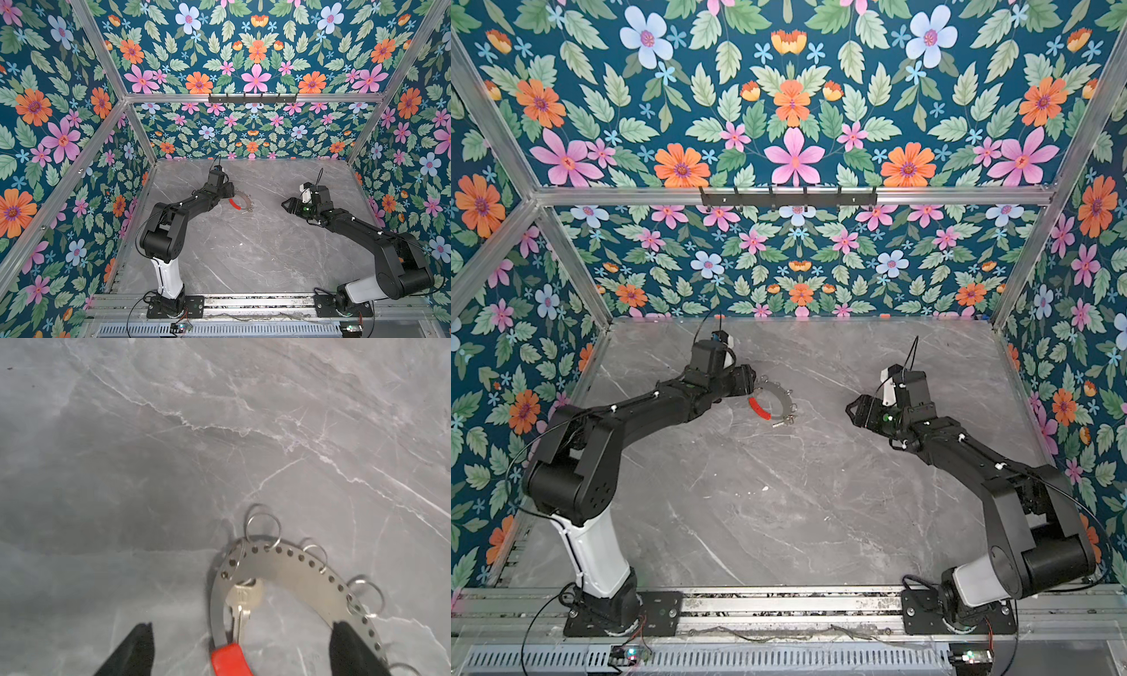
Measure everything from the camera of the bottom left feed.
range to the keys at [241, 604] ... 17.4cm
